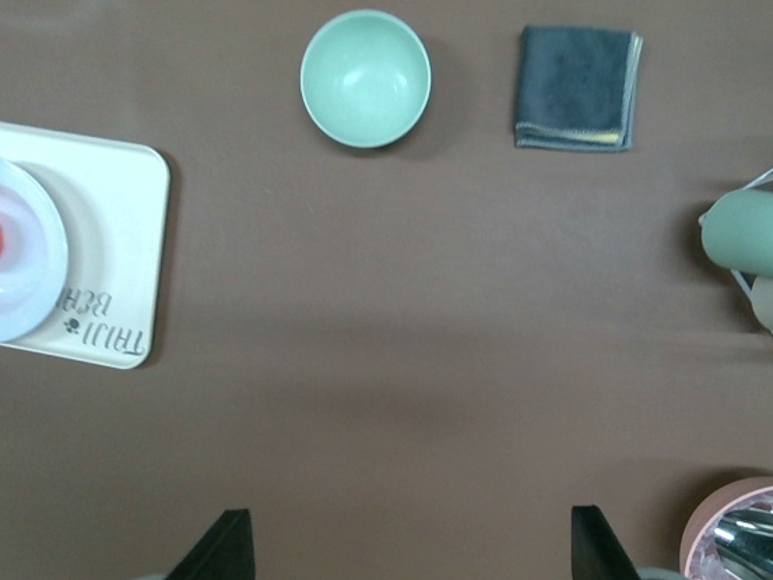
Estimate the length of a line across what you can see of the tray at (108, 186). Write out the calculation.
True size ≈ 26.6 cm
Edges: (62, 356), (86, 137)
Size in pixels = √((86 - 62)² + (356 - 137)²) = 220 px
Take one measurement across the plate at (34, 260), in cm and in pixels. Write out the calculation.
True size ≈ 18.0 cm
Edges: (33, 179), (33, 329)
Size in pixels = 329 - 179 = 150 px
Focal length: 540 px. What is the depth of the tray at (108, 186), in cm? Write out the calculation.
Depth = focal length × true size / size in pixels = 540 × 26.6 / 220 = 65.3 cm
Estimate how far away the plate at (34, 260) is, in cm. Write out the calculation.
Depth = focal length × true size / size in pixels = 540 × 18.0 / 150 = 64.8 cm
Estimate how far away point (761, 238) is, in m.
0.450
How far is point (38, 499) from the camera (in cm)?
68.3
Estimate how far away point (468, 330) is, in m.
0.612
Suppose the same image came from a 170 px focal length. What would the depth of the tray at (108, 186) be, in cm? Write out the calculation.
Depth = focal length × true size / size in pixels = 170 × 26.6 / 220 = 20.6 cm
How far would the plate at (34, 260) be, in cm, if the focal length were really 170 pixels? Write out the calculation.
Depth = focal length × true size / size in pixels = 170 × 18.0 / 150 = 20.4 cm
